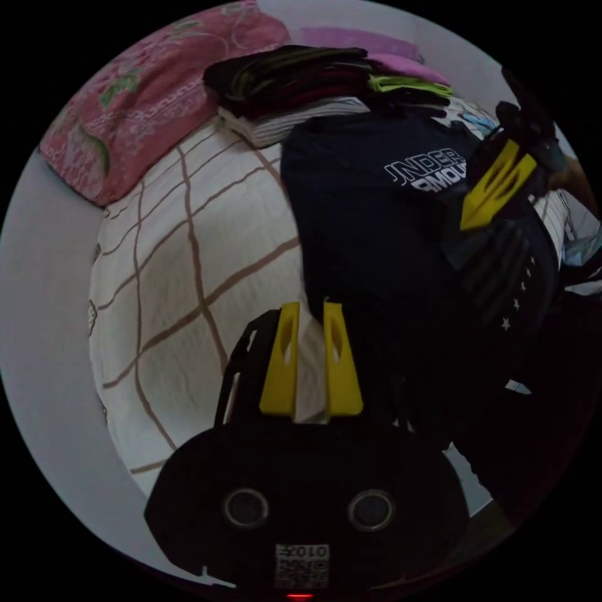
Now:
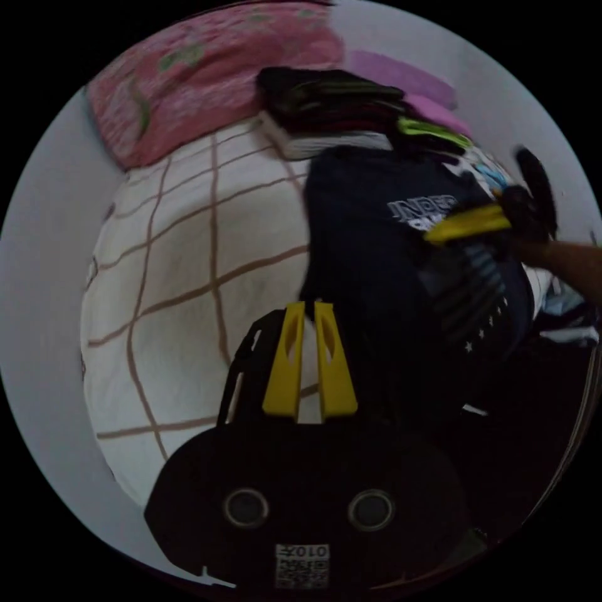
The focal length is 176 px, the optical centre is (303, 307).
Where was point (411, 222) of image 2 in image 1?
[415, 183]
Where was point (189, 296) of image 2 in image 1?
[182, 323]
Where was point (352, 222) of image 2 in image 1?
[343, 197]
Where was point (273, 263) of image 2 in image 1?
[260, 268]
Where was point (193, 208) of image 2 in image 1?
[171, 227]
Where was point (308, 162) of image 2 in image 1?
[279, 144]
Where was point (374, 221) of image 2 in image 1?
[369, 191]
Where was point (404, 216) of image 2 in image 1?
[405, 178]
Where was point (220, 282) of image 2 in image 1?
[209, 301]
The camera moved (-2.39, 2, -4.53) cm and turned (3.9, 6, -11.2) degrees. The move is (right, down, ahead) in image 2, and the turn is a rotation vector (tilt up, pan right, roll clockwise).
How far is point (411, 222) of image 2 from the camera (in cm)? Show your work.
Match in image 1: (415, 183)
Lens distortion: too large to triangulate
Depth ≈ 29.1 cm
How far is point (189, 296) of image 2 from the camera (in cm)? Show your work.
Match in image 1: (182, 323)
Lens distortion: too large to triangulate
Depth ≈ 26.4 cm
